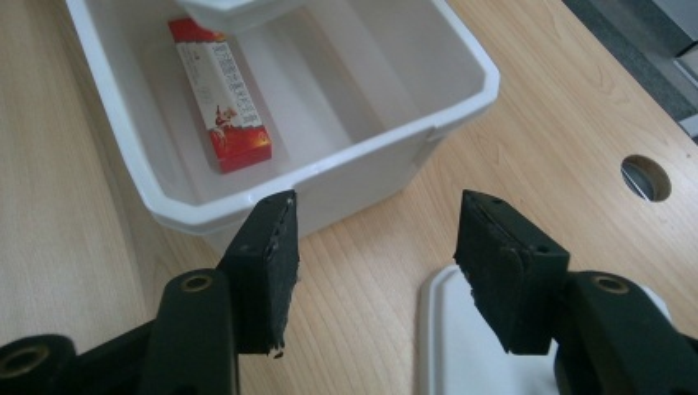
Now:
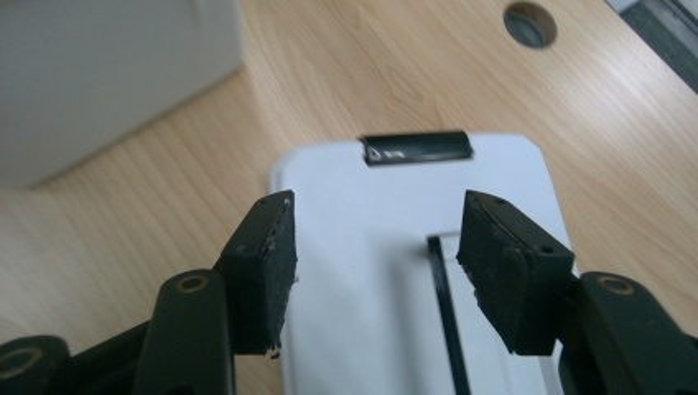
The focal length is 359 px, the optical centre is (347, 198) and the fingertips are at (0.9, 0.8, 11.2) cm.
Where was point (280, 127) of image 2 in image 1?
[430, 241]
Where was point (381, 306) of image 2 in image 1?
out of view
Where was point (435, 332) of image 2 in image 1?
out of view
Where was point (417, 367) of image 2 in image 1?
out of view
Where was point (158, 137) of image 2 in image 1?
[336, 236]
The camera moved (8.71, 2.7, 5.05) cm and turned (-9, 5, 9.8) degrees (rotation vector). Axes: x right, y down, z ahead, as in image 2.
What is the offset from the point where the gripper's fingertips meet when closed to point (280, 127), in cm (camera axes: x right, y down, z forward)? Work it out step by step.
Match in image 1: (430, 241)
Lens distortion: small
Without the rotation = (430, 241) rotated by (9, -5, -9.8) degrees = (399, 173)
Disparity in x = 399 - 280 = 119 px
Pixels from centre = 399 - 347 = 52 px
Depth = (focal length * move right - pixels from centre * move ahead) / disparity = (359 * 8.71 - 52 * 5.05) / 119 = (3126.89 - 262.6) / 119 = 2864.29 / 119 = 24.1 cm
Right of the camera = (x - centre x) * depth / focal length = (280 - 347) * 24.1 / 359 = -4.5 cm
Down from the camera = (y - centre y) * depth / focal length = (127 - 198) * 24.1 / 359 = -4.8 cm
Offset = (right, down, depth) - fingertips = (-4.5, -4.8, 24.1) - (0.9, 0.8, 11.2) = (-5.4, -5.6, 12.9) cm
Between the fingers? no
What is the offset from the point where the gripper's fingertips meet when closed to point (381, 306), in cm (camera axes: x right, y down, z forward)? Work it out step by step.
Match in image 1: out of view, so can't triangulate
Depth ≈ 19.0 cm
Right of the camera = (x - centre x) * depth / focal length = (381 - 347) * 19.0 / 359 = 1.8 cm
Down from the camera = (y - centre y) * depth / focal length = (306 - 198) * 19.0 / 359 = 5.7 cm
Offset = (right, down, depth) - fingertips = (1.8, 5.7, 19.0) - (0.9, 0.8, 11.2) = (0.9, 4.9, 7.8) cm
Between the fingers? no
